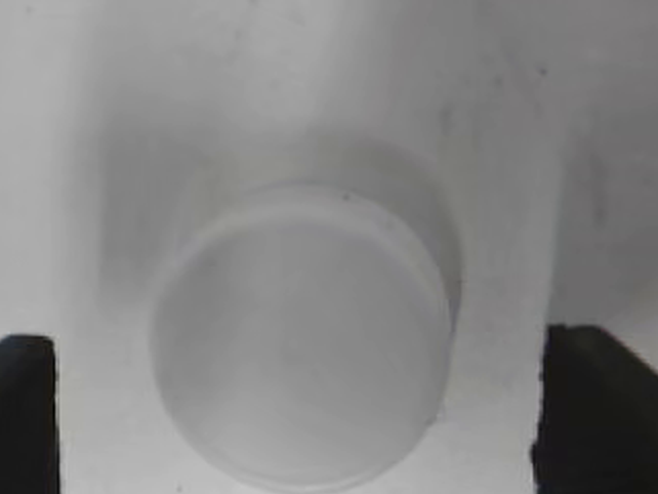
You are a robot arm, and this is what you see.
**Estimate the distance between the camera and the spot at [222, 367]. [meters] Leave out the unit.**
0.136

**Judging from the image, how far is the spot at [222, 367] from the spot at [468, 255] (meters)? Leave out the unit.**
0.036

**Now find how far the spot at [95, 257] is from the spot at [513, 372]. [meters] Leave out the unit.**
0.058

